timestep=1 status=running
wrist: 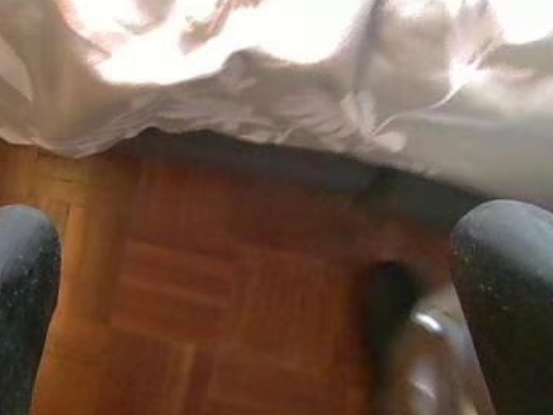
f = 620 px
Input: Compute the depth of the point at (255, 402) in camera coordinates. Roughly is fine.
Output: Approximately 73 cm.
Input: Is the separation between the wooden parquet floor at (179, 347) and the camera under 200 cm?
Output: Yes.
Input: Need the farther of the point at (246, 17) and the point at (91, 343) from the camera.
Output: The point at (91, 343).
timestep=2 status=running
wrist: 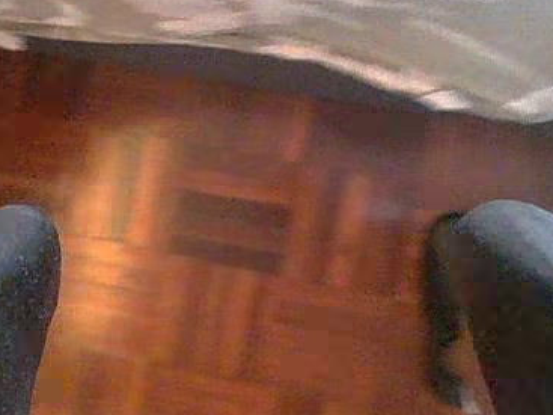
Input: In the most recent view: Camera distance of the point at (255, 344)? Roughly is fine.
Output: Approximately 70 cm.
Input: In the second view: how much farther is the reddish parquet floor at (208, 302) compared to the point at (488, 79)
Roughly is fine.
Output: Approximately 33 cm.
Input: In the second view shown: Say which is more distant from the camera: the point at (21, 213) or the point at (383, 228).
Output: The point at (383, 228).
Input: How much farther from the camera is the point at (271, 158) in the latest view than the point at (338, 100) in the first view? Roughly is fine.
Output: 37 cm.
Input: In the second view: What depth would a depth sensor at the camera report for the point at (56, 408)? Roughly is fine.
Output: Approximately 72 cm.
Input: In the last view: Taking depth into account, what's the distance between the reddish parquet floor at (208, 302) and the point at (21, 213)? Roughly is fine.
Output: Approximately 62 cm.
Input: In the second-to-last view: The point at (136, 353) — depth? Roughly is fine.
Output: Approximately 73 cm.
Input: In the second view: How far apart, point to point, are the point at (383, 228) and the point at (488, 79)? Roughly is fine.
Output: Approximately 33 cm.
